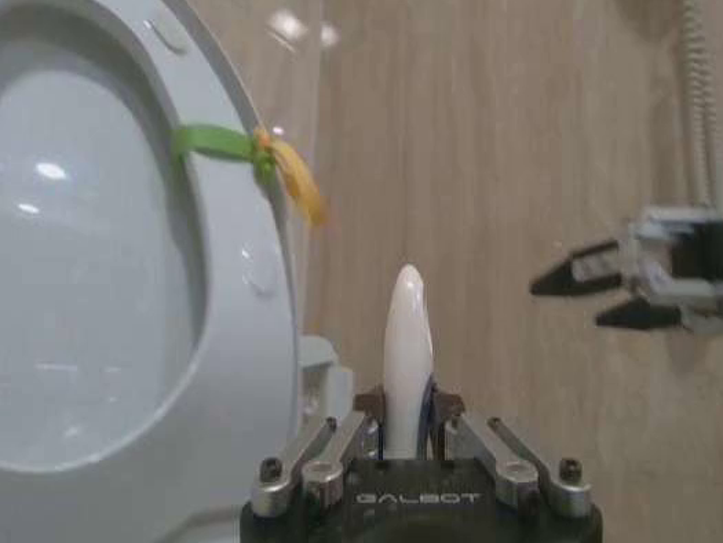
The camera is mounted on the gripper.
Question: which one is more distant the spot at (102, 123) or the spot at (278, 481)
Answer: The spot at (102, 123)

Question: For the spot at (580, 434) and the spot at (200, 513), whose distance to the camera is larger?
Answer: The spot at (580, 434)

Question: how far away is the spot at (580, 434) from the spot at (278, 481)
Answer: 511 millimeters

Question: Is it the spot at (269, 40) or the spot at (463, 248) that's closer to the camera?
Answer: The spot at (463, 248)

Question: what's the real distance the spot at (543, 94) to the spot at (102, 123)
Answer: 569 millimeters

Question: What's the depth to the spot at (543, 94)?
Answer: 650 millimeters

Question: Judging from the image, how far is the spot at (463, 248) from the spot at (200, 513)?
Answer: 477 millimeters

